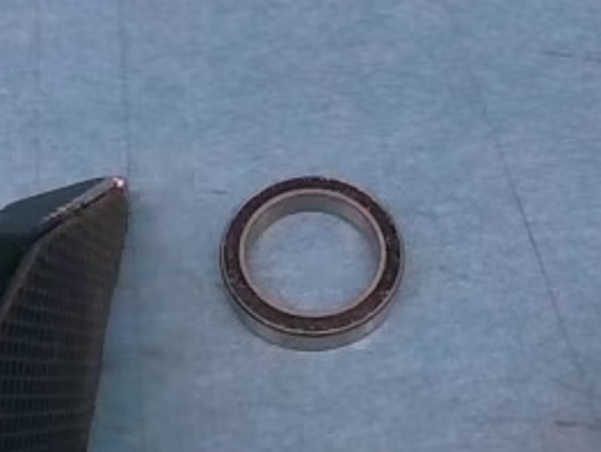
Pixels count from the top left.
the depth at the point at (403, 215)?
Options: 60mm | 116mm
116mm

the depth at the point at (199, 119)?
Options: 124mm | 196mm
124mm

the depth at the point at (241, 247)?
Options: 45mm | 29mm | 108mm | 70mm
108mm

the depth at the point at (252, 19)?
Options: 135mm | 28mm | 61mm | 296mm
135mm

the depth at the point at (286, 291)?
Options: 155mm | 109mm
109mm

